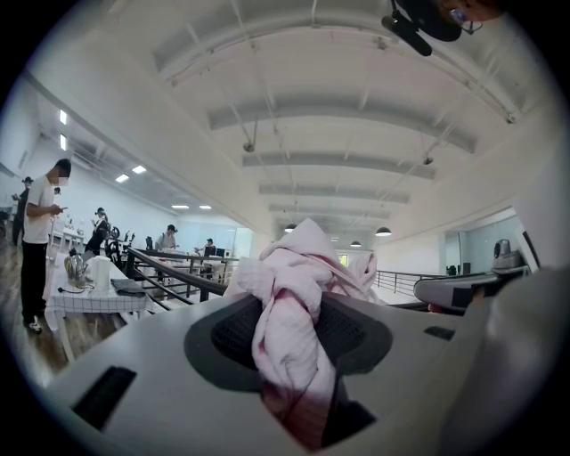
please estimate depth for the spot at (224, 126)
It's about 206.7 centimeters away.
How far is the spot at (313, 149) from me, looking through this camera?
It's roughly 288.3 centimeters from the lens.
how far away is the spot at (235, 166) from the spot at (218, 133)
approx 103.9 centimeters
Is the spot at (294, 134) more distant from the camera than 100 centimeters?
yes
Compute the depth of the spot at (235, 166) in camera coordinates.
Its depth is about 329.9 centimeters.
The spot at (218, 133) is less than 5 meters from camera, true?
yes
